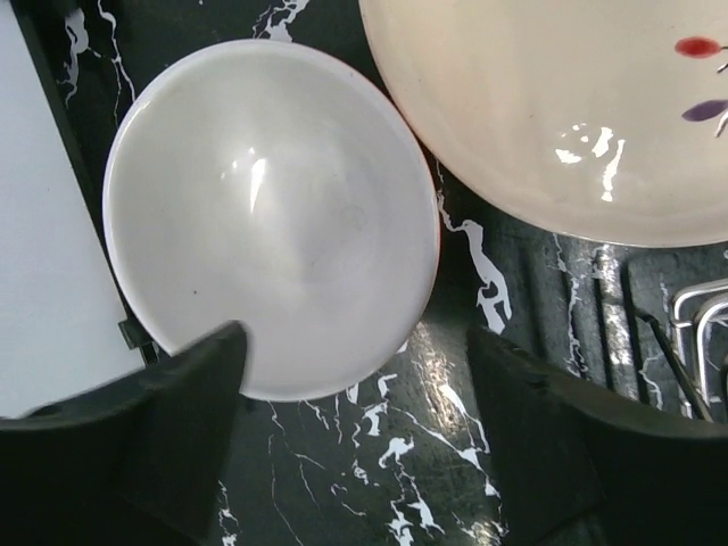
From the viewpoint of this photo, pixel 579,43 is 0.152 m away.
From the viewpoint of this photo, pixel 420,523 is 0.224 m away.
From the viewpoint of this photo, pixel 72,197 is 0.185 m away.
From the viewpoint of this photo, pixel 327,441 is 0.224 m away.
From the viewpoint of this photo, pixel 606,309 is 0.179 m away.
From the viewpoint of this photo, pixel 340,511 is 0.233 m away.
